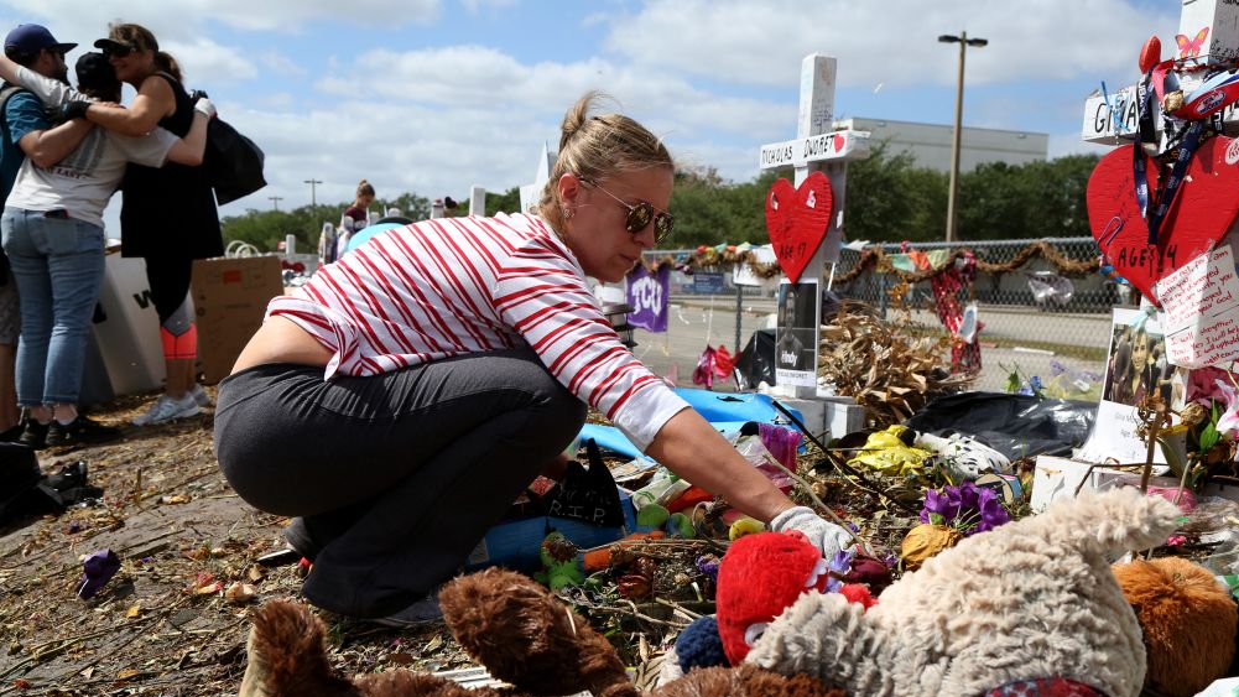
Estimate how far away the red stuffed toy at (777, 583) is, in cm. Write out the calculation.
Edges: (723, 650), (867, 587)
True span ≈ 20.3 cm
Span in the image = √((867 - 723)² + (650 - 587)²) = 157 px
Focal length ≈ 920 px
Depth = focal length · true span / span in the image = 920 · 20.3 / 157 = 119.0 cm
